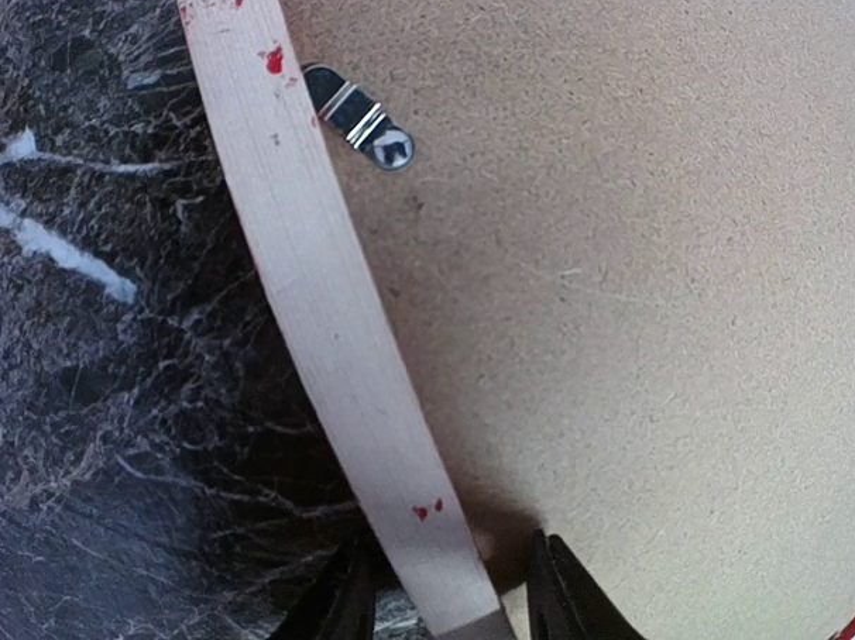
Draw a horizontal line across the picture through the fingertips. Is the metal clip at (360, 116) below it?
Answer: no
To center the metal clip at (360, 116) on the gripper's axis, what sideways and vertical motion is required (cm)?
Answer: left by 1.7, up by 8.4
